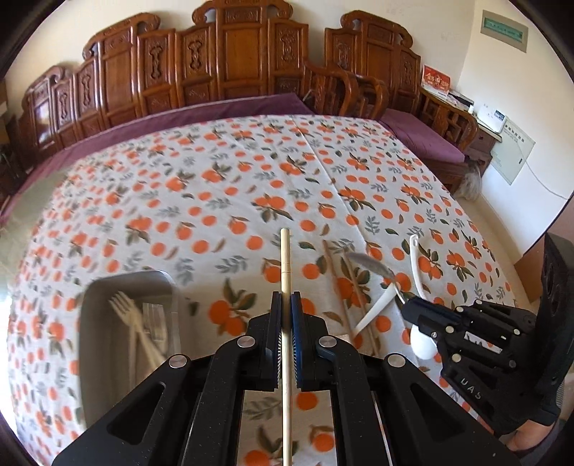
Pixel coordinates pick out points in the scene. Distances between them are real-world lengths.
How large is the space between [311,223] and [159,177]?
29.1cm

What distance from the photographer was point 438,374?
0.590ft

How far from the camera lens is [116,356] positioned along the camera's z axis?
0.168 metres

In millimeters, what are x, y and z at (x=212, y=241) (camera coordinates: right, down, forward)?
(-96, -3, 273)

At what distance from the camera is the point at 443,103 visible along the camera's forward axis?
866 millimetres

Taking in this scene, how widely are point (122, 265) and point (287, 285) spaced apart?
25.3cm

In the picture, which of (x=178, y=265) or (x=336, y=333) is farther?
(x=178, y=265)

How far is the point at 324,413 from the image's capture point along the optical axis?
0.162 metres

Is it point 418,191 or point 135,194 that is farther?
point 418,191

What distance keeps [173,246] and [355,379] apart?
0.886 feet

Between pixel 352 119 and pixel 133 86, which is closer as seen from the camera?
pixel 352 119

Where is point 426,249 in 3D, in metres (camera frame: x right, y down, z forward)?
(0.215, 0.009, 0.291)

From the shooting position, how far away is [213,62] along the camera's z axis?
2.619 ft

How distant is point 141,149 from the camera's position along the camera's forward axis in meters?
0.420

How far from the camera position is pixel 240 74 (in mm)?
876

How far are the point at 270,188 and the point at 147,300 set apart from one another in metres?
0.241

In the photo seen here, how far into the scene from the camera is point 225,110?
828mm

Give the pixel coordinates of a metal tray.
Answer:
(88,315)

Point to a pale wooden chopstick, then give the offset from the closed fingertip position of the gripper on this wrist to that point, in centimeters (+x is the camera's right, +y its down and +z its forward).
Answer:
[286, 258], offset (0.0, -2.6, 0.3)
